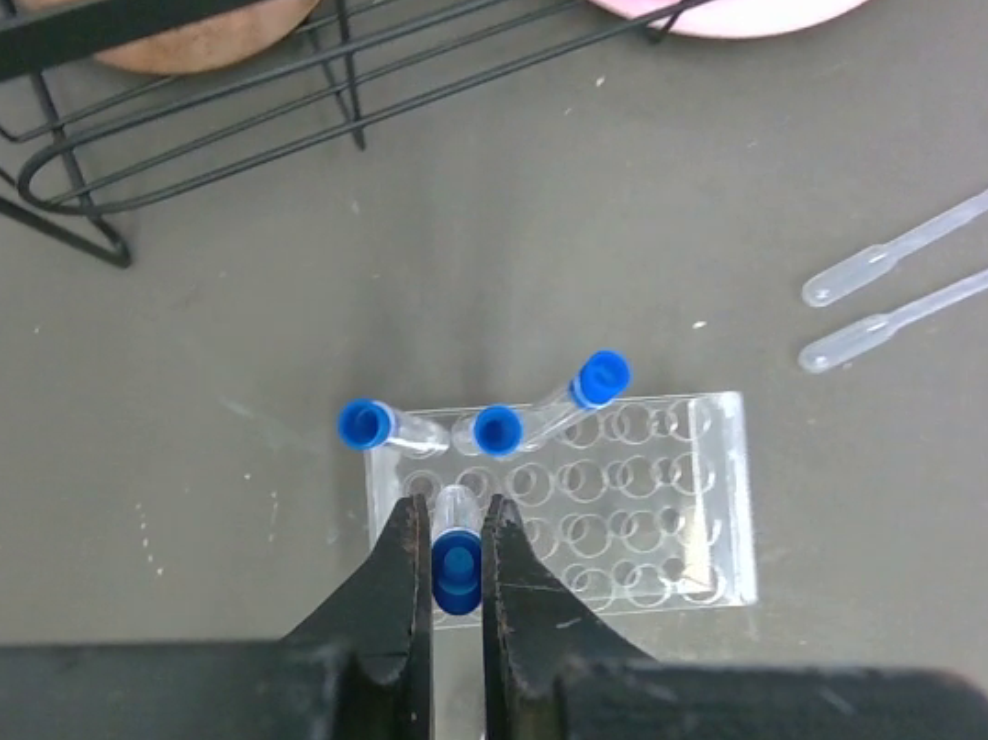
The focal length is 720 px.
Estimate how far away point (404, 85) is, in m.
0.28
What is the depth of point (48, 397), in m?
0.27
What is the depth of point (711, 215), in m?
0.29
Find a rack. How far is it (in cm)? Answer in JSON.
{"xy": [313, 92], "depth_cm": 28.1}
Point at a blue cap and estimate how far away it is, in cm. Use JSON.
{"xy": [496, 425], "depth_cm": 21.4}
